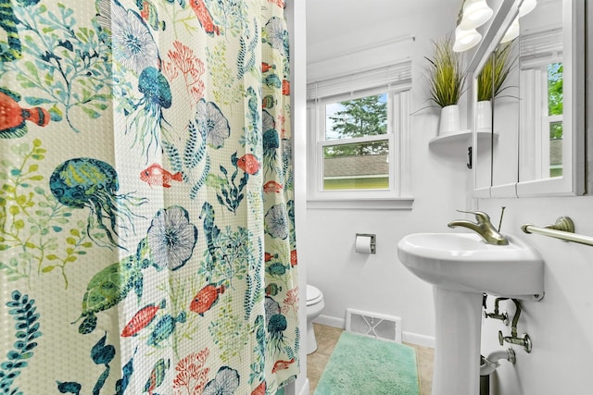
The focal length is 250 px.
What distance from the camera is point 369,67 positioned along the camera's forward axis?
1.83 metres

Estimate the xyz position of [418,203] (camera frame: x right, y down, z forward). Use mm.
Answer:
(834, 44, 1711)

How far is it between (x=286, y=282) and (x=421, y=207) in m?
1.26

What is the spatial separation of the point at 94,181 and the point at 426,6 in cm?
210

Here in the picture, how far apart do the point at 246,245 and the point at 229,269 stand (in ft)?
0.23

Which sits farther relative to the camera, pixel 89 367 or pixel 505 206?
pixel 505 206

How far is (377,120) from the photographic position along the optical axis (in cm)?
188

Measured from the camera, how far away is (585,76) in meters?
0.57

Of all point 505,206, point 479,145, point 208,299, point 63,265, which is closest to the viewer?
point 63,265

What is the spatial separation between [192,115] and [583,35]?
0.91 metres

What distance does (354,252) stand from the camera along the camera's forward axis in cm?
190

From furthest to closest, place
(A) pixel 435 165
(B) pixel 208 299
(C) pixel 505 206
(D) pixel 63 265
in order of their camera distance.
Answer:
(A) pixel 435 165
(C) pixel 505 206
(B) pixel 208 299
(D) pixel 63 265

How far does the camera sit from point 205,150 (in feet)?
1.78

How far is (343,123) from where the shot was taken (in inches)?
79.4

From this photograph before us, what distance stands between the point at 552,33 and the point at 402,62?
44.3 inches

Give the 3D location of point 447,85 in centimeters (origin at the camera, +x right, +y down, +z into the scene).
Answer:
(92, -68, 152)

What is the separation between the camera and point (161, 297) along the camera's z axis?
0.41 meters

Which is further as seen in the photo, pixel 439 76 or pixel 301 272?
pixel 439 76

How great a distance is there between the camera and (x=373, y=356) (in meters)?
1.58

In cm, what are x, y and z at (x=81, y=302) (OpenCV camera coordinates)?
(-30, 15, 35)

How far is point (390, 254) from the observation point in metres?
1.79

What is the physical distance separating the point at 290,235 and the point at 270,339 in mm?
353

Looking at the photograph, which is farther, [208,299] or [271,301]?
[271,301]
